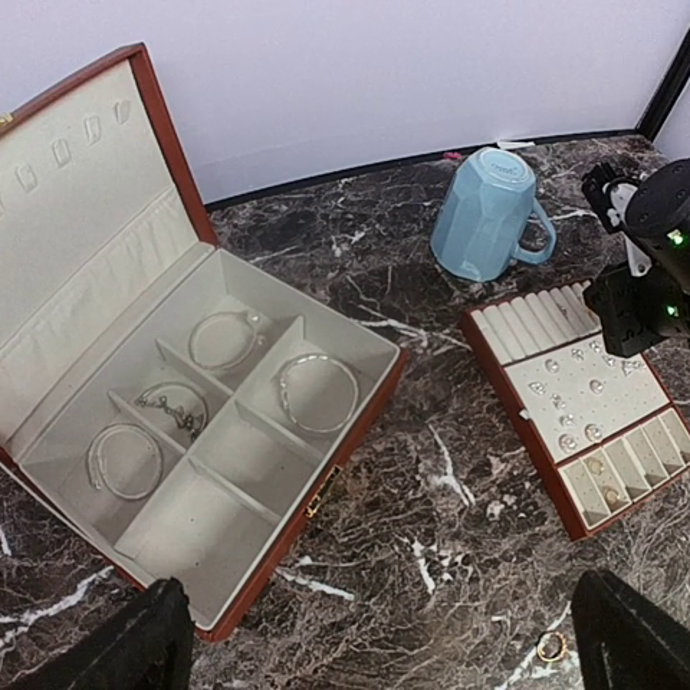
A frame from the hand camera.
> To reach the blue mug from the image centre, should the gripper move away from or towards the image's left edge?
away from
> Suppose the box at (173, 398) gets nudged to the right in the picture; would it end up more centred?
yes
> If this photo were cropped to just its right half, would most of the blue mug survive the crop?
yes
